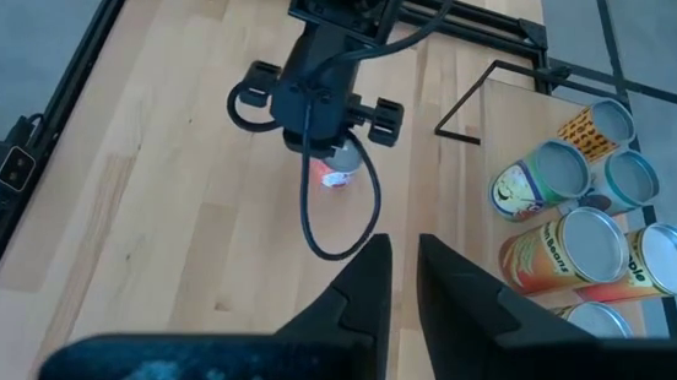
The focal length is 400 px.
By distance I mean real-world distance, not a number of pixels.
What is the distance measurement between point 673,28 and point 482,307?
3.599 m

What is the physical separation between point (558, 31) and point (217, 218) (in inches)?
98.68

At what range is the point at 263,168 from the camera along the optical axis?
56.2 centimetres

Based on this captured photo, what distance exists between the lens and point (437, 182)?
24.23 inches

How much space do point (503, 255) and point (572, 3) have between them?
8.933 feet

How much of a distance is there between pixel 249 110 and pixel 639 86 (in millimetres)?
2618

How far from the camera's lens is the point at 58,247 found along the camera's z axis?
0.474 meters

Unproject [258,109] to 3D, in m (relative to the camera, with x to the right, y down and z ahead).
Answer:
(-0.120, -0.121, 0.597)

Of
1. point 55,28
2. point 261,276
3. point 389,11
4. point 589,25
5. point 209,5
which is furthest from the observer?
point 589,25

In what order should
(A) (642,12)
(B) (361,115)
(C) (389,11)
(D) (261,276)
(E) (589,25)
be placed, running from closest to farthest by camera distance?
(C) (389,11) < (B) (361,115) < (D) (261,276) < (E) (589,25) < (A) (642,12)

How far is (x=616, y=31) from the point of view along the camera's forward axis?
241.7 cm

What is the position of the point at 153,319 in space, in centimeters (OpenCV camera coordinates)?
(-21.4, 15.1, 46.6)

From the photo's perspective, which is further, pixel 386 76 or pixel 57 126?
pixel 386 76

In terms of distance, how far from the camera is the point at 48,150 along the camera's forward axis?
511 millimetres

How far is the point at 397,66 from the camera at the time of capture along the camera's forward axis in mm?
684

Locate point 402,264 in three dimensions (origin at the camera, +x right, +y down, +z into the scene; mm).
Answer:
(92, 105, 554)

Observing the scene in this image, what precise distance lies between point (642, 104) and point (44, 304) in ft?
9.072

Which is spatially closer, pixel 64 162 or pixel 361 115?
pixel 361 115

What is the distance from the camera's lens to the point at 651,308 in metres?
1.570

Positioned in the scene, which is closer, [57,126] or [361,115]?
[361,115]

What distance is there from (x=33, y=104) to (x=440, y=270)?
5.695 ft

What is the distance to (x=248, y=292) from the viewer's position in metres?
0.498

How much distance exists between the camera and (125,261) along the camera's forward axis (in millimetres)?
483
